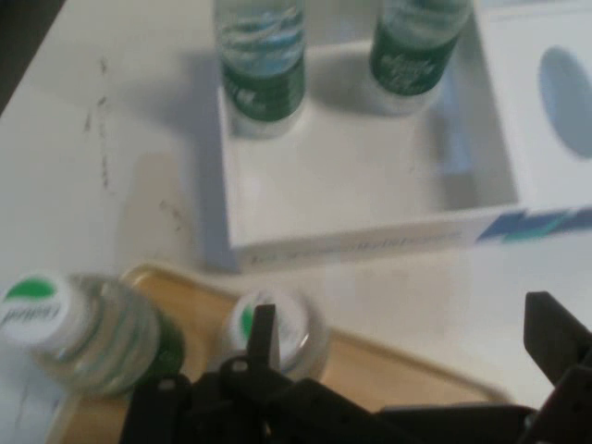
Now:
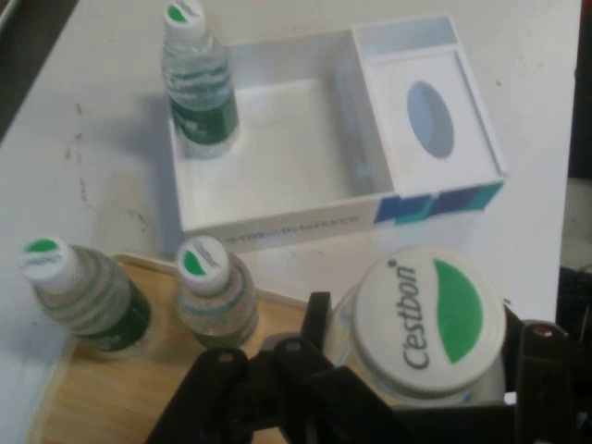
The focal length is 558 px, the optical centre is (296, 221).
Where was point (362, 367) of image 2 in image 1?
out of view
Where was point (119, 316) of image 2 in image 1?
[143, 367]
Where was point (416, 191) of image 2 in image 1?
[550, 206]
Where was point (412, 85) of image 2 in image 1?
[546, 51]
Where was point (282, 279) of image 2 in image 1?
[353, 305]
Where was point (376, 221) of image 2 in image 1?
[480, 237]
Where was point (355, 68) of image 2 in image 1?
[465, 28]
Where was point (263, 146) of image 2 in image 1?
[333, 126]
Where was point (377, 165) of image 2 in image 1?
[490, 162]
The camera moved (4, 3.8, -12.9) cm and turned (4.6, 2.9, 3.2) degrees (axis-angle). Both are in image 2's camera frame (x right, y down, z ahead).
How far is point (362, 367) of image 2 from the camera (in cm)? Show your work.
In image 1: out of view, so can't triangulate
Depth by eye: about 13.7 cm
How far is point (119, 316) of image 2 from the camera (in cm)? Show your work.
In image 1: (143, 367)
Lens distortion: small
Without the rotation = (143, 367) rotated by (-4.6, -2.9, -3.2) degrees = (118, 428)
Parallax in y = 428 - 316 = 112 px
Pixels from centre = 428 - 221 = 207 px
Depth = (focal length * move down - pixels from centre * move ahead) / parallax = (558 * 3.8 - 207 * (-12.9)) / 112 = (2120.4 - (-2670.3)) / 112 = 4790.7 / 112 = 42.8 cm
